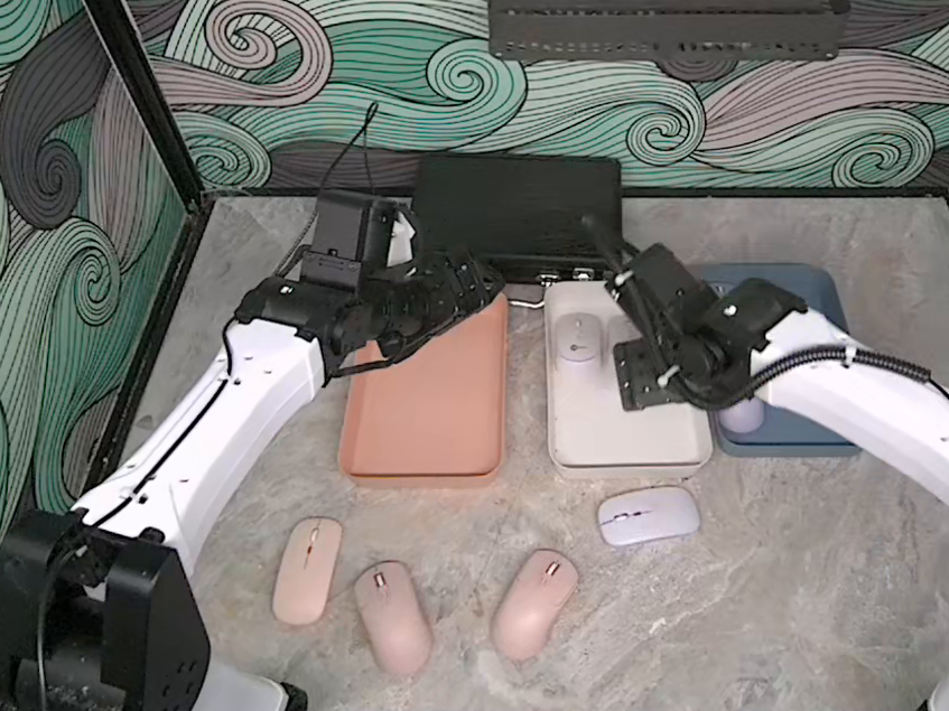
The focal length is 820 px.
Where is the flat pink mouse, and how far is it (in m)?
(309, 564), 0.858 m
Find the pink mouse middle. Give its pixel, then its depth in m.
(390, 600), 0.826 m
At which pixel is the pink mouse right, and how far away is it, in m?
(524, 619), 0.822 m
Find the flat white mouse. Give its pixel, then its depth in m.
(626, 515), 0.890 m
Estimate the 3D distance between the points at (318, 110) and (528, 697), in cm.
79.6
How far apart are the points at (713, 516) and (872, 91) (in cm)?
64.1
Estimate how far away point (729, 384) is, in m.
0.613
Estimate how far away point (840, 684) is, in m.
0.800
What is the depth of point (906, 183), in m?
1.274
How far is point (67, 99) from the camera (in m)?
0.965
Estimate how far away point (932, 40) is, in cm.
109.0
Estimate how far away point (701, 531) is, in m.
0.897
